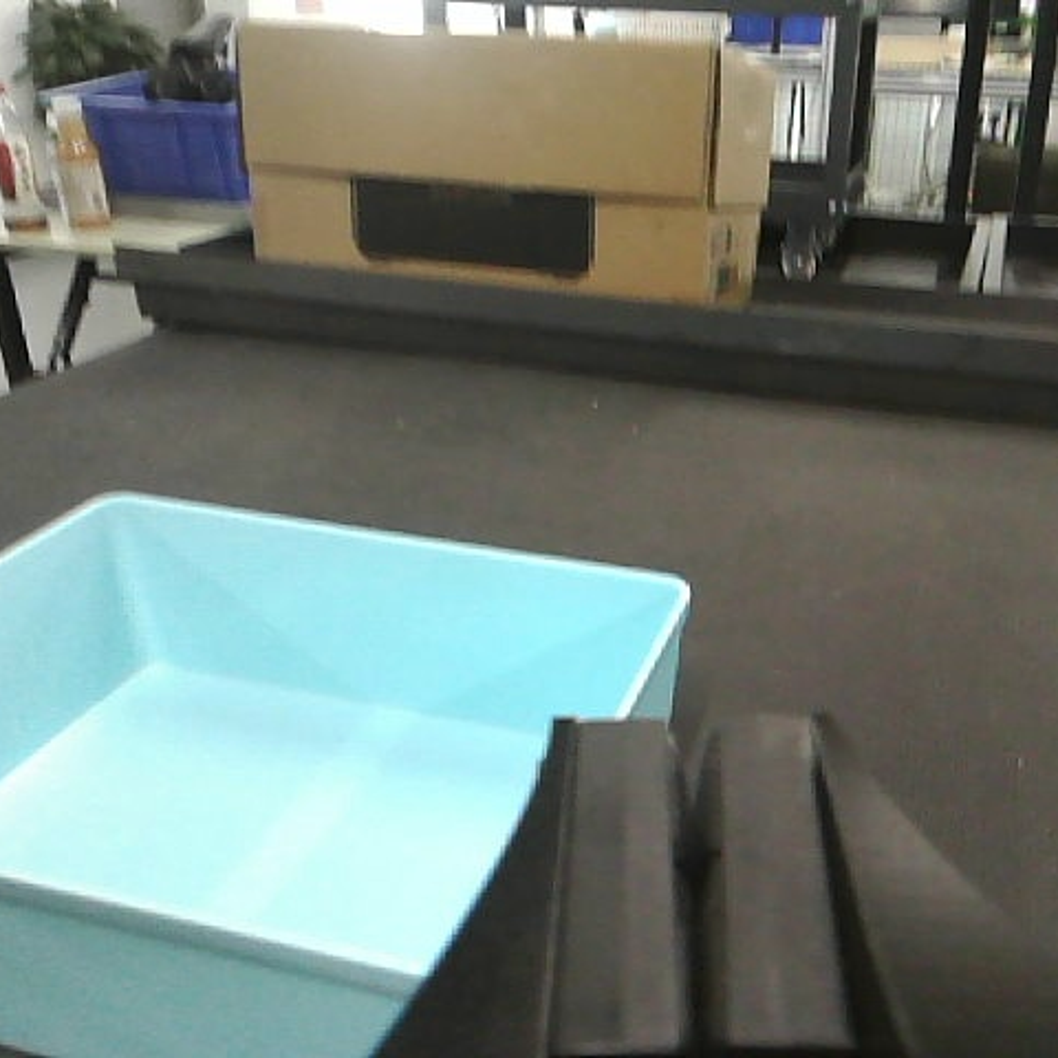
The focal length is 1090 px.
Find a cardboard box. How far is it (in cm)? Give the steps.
Pixel: (594, 166)
Edge pixels: (247, 151), (768, 176)
Size in pixels = sqrt((768 - 247)^2 + (176 - 151)^2) = 522 px
Actual size ≈ 52.1 cm
Distance from the camera = focal length * actual size / size in pixels = 1090 * 52.1 / 522 = 108.8 cm
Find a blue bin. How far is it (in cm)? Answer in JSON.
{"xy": [267, 728], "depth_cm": 56.4}
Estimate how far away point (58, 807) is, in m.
0.513
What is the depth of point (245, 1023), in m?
0.352
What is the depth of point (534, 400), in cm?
99.6
